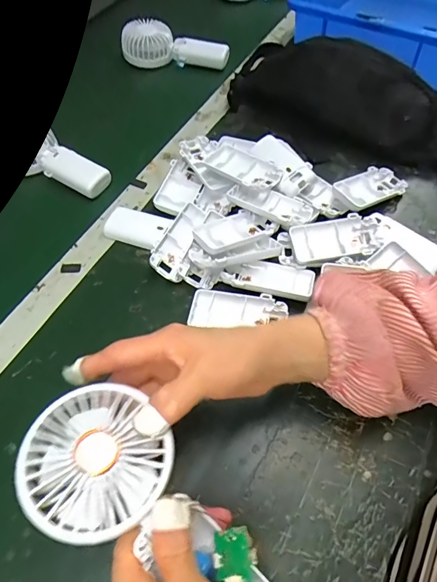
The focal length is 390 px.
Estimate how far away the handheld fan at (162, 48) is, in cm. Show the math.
Edges: (121, 44), (228, 46)
Actual size ≈ 18.6 cm
Size in pixels = √((228 − 121)² + (46 − 44)²) = 107 px
Distance from the camera = focal length × actual size ÷ size in pixels = 390 × 18.6 ÷ 107 = 67.8 cm
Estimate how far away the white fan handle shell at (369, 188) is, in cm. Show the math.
Edges: (336, 201), (397, 177)
Actual size ≈ 7.6 cm
Size in pixels = √((397 − 336)² + (201 − 177)²) = 66 px
Distance from the camera = focal length × actual size ÷ size in pixels = 390 × 7.6 ÷ 66 = 44.9 cm
